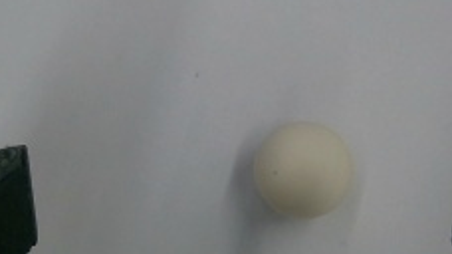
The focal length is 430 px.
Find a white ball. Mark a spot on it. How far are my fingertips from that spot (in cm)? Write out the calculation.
Where the fingertips would meet: pixel (242, 161), depth ≈ 11.4 cm
White ball: pixel (300, 167), depth ≈ 16.6 cm
Ahead = object depth − fingertip depth = 16.6 − 11.4 = 5.2 cm
Right of the fingertips ≈ 2.7 cm
Down from the fingertips ≈ 0.6 cm
Total distance = √(ahead² + right² + down²) = √(5.2² + 2.7² + 0.6²) = 5.9 cm
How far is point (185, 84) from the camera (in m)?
0.221
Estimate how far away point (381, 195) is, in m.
0.197
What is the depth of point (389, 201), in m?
0.196
